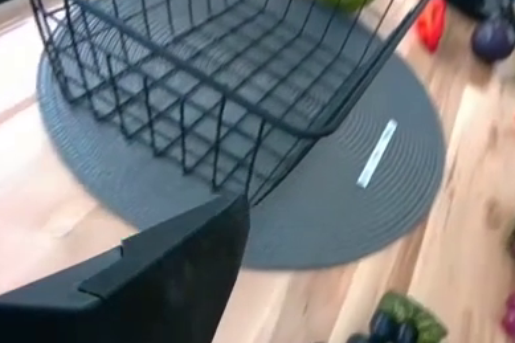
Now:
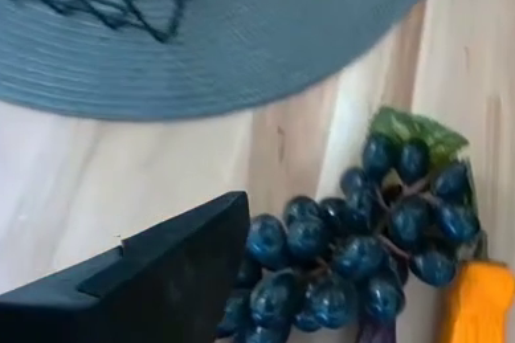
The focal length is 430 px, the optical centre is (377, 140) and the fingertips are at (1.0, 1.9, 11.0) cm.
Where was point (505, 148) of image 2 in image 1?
out of view
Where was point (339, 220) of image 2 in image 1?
out of view
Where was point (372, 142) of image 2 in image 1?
[379, 315]
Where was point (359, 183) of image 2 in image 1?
out of view
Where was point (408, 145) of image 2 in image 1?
[404, 324]
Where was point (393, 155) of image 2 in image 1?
[393, 329]
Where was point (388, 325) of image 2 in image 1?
out of view
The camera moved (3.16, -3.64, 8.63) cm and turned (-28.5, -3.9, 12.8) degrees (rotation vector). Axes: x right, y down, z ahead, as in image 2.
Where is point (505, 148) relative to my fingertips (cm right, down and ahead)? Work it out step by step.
Same point in image 1: out of view, so can't triangulate
Depth by eye ≈ 25.6 cm
Right of the camera = (x − centre x) × depth ÷ focal length = (505 − 377) × 25.6 ÷ 430 = 7.6 cm
Down from the camera = (y − centre y) × depth ÷ focal length = (148 − 140) × 25.6 ÷ 430 = 0.5 cm
Offset = (right, down, depth) − fingertips = (7.6, 0.5, 25.6) − (1.0, 1.9, 11.0) = (6.6, -1.4, 14.6) cm
Between the fingers? no
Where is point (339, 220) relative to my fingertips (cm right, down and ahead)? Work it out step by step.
Same point in image 1: out of view, so can't triangulate
Depth by eye ≈ 18.8 cm
Right of the camera = (x − centre x) × depth ÷ focal length = (339 − 377) × 18.8 ÷ 430 = -1.7 cm
Down from the camera = (y − centre y) × depth ÷ focal length = (220 − 140) × 18.8 ÷ 430 = 3.5 cm
Offset = (right, down, depth) − fingertips = (-1.7, 3.5, 18.8) − (1.0, 1.9, 11.0) = (-2.7, 1.6, 7.8) cm
Between the fingers? no
